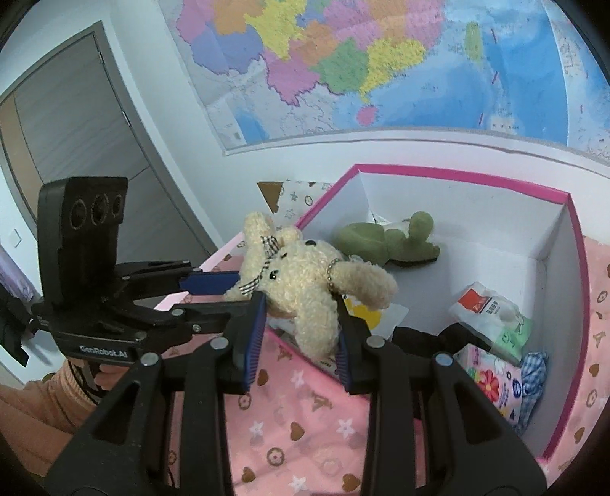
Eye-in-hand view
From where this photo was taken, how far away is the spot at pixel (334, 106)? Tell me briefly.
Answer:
The camera sees the spot at pixel (334, 106) at a depth of 30.2 centimeters.
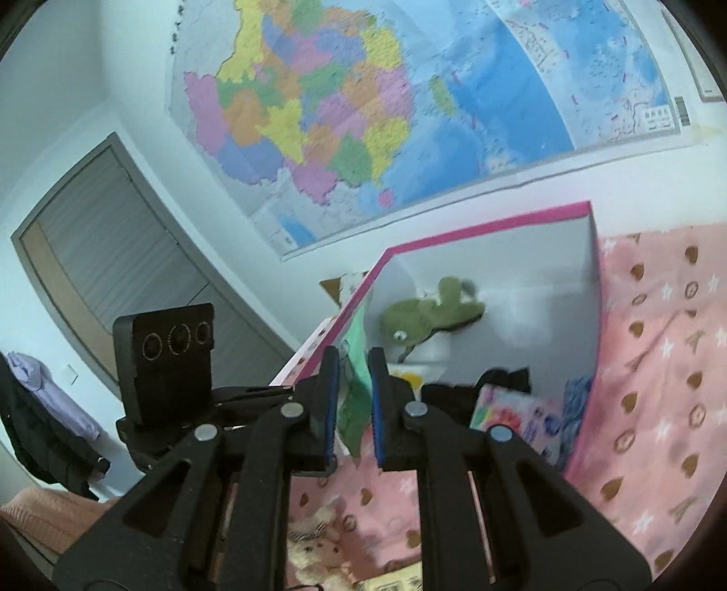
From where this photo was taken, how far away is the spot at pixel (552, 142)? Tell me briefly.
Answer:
The camera sees the spot at pixel (552, 142) at a depth of 21.3 centimeters.
